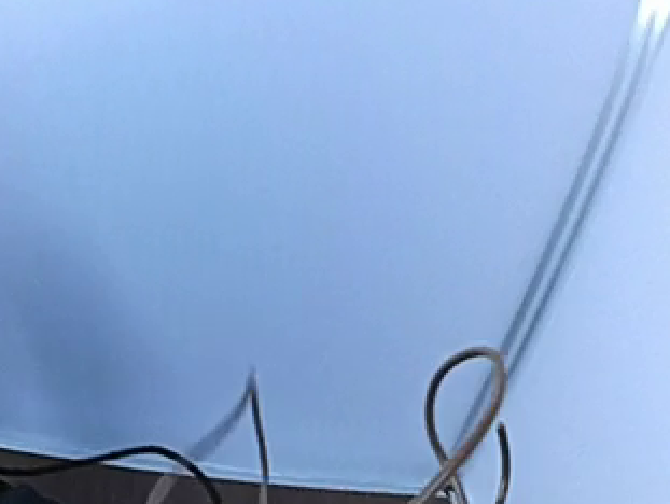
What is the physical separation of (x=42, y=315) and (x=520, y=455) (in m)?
0.605

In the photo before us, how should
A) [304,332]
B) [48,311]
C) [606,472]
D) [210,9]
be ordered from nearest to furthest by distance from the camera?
[210,9]
[606,472]
[48,311]
[304,332]

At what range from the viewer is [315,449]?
3.122 feet

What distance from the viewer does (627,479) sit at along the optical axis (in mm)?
688

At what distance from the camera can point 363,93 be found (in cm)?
74.3

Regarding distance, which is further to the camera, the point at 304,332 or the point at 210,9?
the point at 304,332

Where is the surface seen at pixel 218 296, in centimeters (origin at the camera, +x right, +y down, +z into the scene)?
(-13.1, 5.0, 81.8)

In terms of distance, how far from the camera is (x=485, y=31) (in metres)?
0.734

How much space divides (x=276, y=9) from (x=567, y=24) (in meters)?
0.317

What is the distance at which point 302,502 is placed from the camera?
0.870 metres

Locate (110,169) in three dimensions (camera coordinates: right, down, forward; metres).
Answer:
(-0.230, -0.086, 0.726)

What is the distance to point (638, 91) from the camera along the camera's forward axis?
77.5 centimetres

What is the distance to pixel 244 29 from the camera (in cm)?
68.8

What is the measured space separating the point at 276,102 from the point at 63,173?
0.762 feet

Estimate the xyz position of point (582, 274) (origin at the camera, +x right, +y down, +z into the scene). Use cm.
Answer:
(29.2, 2.6, 83.0)

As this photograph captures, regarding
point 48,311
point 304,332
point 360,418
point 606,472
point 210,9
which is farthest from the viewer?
point 360,418

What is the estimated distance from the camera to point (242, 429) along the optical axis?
2.988ft

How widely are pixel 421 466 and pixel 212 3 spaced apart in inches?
26.89

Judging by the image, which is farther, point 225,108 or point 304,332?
point 304,332

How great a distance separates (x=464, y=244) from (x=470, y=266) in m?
0.032

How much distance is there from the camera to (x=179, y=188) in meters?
0.751

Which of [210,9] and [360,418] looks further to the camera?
[360,418]

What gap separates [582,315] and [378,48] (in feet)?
1.256
